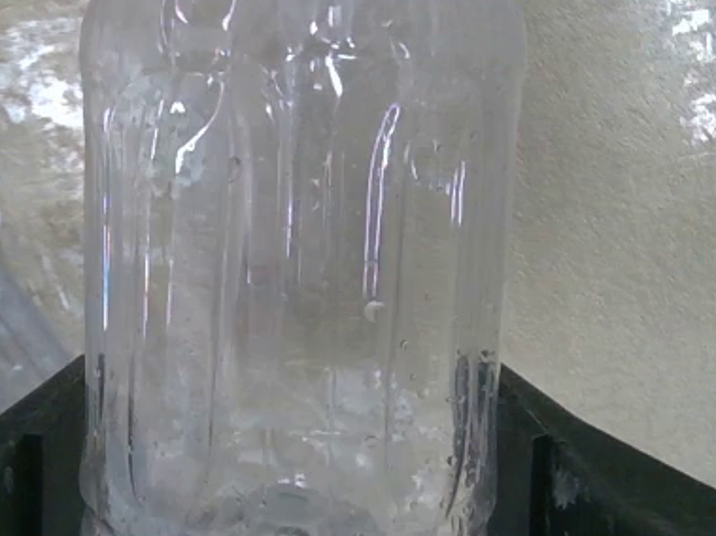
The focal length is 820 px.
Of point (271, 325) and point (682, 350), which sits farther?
point (682, 350)

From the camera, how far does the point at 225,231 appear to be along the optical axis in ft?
0.383

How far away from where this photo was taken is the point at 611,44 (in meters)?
0.167

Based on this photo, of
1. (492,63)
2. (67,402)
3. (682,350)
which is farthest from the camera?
(682,350)

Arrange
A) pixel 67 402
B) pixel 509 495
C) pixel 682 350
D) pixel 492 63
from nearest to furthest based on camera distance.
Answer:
pixel 509 495 < pixel 67 402 < pixel 492 63 < pixel 682 350

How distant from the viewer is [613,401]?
18.4cm

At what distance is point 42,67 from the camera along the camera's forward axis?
0.559 feet

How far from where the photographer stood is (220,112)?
0.114 m

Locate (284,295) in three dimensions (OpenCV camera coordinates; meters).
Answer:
(-0.011, 0.004, 0.119)

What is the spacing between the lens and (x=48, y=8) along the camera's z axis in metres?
0.168

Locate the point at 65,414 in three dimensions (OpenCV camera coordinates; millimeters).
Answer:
(-40, 20, 107)

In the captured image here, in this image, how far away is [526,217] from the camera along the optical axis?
0.176 metres

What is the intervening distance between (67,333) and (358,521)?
3.85 inches

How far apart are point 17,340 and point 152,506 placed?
8.9 centimetres

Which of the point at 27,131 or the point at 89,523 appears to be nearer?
the point at 89,523

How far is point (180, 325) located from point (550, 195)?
3.54 inches

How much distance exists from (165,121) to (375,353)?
4.6 cm

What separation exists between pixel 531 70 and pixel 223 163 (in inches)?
3.15

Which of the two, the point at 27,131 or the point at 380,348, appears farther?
the point at 27,131

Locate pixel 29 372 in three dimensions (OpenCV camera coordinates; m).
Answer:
(-0.078, 0.025, 0.187)

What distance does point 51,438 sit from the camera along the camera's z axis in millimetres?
98

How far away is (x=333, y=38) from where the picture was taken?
11.5cm

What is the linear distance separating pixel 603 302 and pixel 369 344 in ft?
0.251
